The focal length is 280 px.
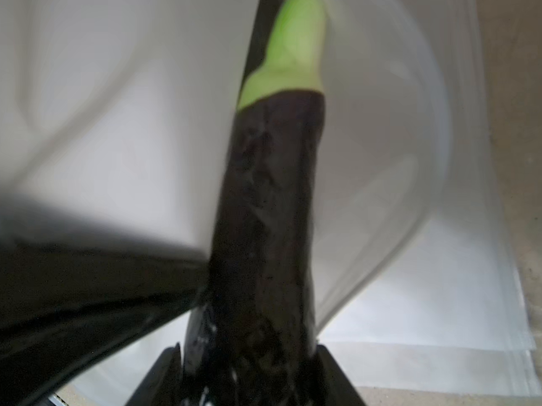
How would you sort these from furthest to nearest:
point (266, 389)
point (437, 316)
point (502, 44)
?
1. point (437, 316)
2. point (502, 44)
3. point (266, 389)

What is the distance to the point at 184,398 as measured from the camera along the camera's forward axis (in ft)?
0.23

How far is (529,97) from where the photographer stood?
152 mm

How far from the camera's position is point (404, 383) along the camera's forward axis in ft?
0.60

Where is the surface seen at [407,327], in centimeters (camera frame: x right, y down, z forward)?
(8.0, 6.9, 17.9)

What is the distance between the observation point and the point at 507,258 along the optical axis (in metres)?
0.16

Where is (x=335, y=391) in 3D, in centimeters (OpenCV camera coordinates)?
(1.6, 4.5, 7.6)

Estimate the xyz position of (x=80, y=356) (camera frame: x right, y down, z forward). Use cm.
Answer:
(-4.4, 3.3, 6.1)

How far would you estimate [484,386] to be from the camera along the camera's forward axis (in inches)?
6.79

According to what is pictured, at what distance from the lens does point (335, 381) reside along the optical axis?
7.9 centimetres

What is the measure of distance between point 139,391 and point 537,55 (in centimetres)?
21.0

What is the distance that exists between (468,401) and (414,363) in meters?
0.03

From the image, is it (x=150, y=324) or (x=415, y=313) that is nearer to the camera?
(x=150, y=324)

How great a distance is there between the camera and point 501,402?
0.567 feet

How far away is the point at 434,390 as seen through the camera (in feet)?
0.59

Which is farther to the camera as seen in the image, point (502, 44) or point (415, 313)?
point (415, 313)

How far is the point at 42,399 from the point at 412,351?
0.612 feet

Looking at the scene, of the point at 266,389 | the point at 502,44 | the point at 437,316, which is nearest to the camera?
the point at 266,389

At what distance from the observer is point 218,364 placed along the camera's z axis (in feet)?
0.22

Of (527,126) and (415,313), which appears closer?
(527,126)

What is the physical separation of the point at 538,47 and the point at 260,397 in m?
0.19

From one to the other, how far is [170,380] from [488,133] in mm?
179

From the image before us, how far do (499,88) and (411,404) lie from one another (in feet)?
0.57
